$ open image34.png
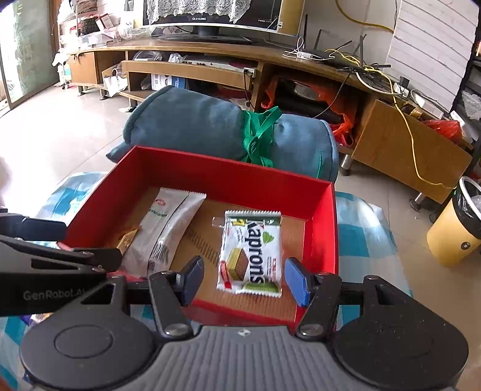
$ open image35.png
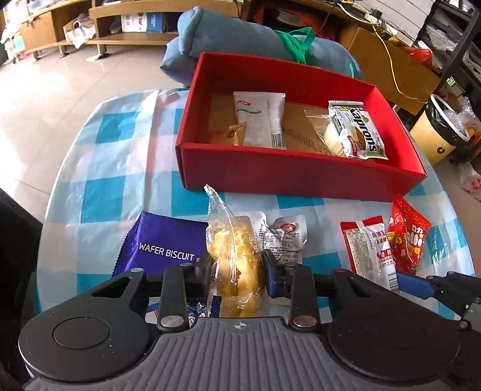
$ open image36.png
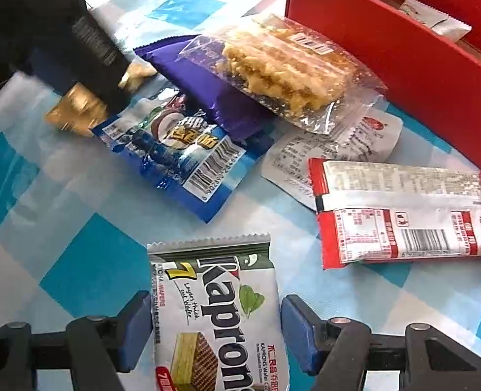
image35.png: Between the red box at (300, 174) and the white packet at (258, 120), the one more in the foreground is the red box.
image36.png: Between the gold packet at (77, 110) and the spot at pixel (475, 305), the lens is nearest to the spot at pixel (475, 305).
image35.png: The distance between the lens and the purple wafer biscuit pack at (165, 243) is 18 centimeters.
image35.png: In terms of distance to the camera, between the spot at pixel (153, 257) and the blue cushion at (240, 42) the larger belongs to the blue cushion at (240, 42).
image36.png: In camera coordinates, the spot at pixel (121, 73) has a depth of 16 centimeters.
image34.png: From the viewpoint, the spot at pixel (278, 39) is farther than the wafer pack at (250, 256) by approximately 72 centimeters.
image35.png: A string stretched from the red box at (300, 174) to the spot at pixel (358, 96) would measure 22 centimeters.
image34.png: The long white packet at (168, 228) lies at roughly 25 centimeters from the camera.
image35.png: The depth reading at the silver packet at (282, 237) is 20 centimeters.
